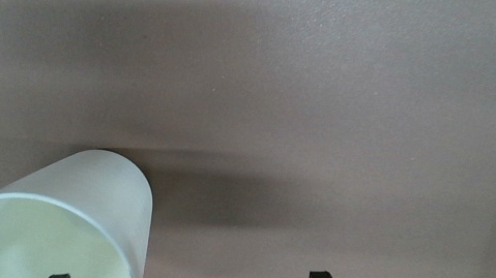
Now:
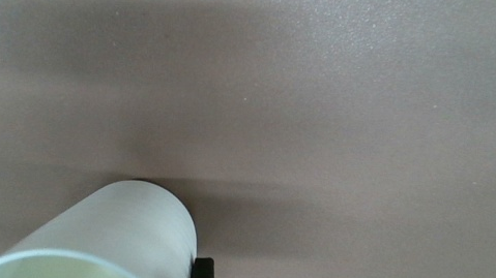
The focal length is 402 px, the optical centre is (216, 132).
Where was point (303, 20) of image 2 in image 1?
[261, 21]
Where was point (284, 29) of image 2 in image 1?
[245, 29]
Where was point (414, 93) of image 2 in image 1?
[358, 82]
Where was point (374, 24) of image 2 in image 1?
[321, 23]
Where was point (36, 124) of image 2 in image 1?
[35, 114]
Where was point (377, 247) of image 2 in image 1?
[332, 216]
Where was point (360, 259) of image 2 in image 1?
[318, 227]
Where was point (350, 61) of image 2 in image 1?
[302, 55]
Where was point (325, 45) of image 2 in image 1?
[280, 43]
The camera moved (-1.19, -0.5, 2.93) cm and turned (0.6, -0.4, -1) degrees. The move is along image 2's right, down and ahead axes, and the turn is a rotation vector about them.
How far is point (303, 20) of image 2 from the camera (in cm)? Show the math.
In image 1: (261, 21)
Lens distortion: small
Without the rotation = (261, 21) rotated by (-0.6, 0.4, 1) degrees = (266, 26)
Shift in x = 266 - 303 = -37 px
Pixels from centre = 266 - 216 = 50 px
Depth = (focal length × move right - pixels from centre × move ahead) / shift = (402 × (-1.19) - 50 × 2.93) / (-37) = (-478.38 - 146.5) / (-37) = -624.88 / (-37) = 16.9 cm
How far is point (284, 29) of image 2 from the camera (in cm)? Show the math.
In image 1: (245, 29)
Lens distortion: small
Without the rotation = (245, 29) rotated by (-0.6, 0.4, 1) degrees = (249, 34)
Shift in x = 249 - 284 = -35 px
Pixels from centre = 249 - 216 = 33 px
Depth = (focal length × move right - pixels from centre × move ahead) / shift = (402 × (-1.19) - 33 × 2.93) / (-35) = (-478.38 - 96.69) / (-35) = -575.07 / (-35) = 16.4 cm
